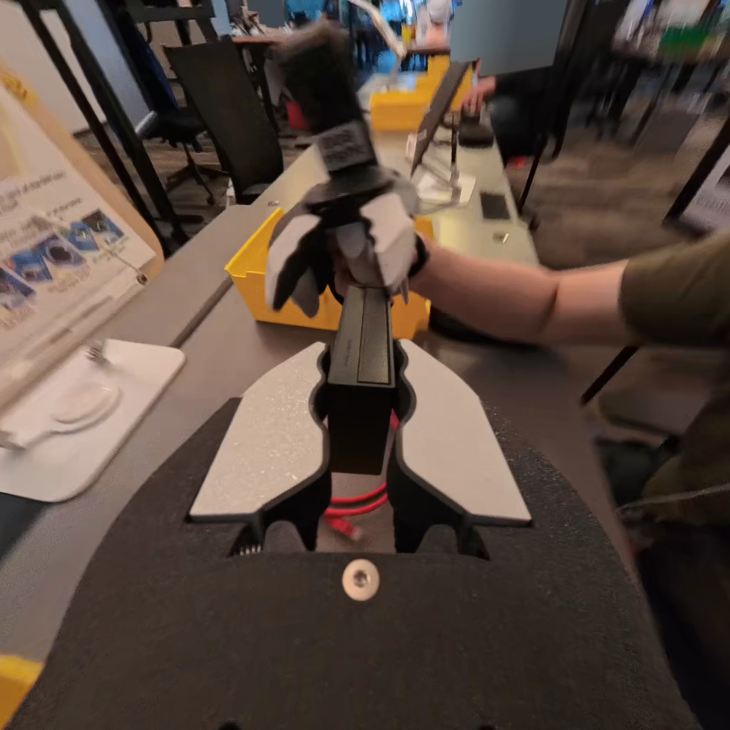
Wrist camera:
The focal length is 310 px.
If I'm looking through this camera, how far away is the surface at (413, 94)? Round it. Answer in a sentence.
I'd estimate 144 cm.
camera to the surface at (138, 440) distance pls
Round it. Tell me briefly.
Depth: 37 cm.
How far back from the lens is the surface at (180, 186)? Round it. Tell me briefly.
278 cm from the camera.
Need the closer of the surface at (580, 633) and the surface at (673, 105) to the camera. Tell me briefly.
The surface at (580, 633).
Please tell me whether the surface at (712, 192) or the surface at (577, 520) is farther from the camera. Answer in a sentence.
The surface at (712, 192) is further away.
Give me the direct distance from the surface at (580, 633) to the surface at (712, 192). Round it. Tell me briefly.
Best guess: 97 cm.
